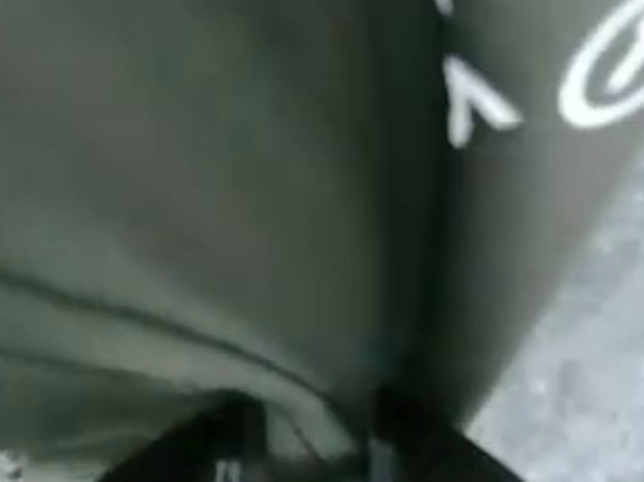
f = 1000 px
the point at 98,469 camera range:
11.1 cm
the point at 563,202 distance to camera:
9.8 cm
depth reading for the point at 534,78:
8.5 cm
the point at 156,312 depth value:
9.8 cm
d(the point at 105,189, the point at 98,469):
3.9 cm
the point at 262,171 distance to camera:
9.0 cm
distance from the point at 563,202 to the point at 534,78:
1.8 cm
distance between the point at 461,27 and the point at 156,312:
4.0 cm
